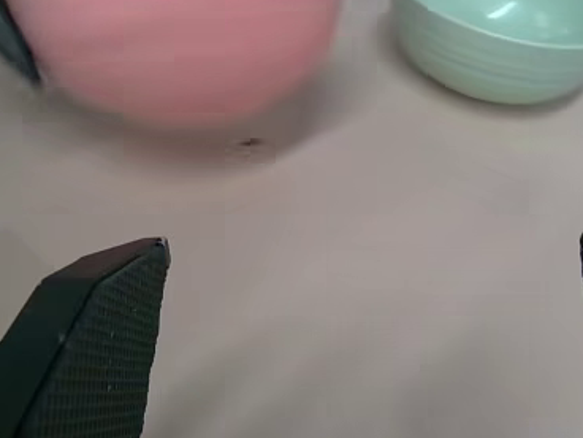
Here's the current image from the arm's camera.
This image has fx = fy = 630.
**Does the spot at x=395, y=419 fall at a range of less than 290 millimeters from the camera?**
yep

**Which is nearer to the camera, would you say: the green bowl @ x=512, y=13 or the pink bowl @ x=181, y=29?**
Of the two, the green bowl @ x=512, y=13 and the pink bowl @ x=181, y=29, the one nearest the camera is the pink bowl.

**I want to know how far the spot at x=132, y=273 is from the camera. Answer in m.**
Relative to the camera, the spot at x=132, y=273 sits at a depth of 0.088 meters.

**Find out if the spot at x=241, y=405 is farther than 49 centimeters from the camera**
nope

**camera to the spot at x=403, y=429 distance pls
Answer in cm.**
The spot at x=403, y=429 lies at roughly 19.5 centimeters from the camera.

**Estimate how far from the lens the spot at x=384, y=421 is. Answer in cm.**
The camera is separated from the spot at x=384, y=421 by 19.8 centimeters.

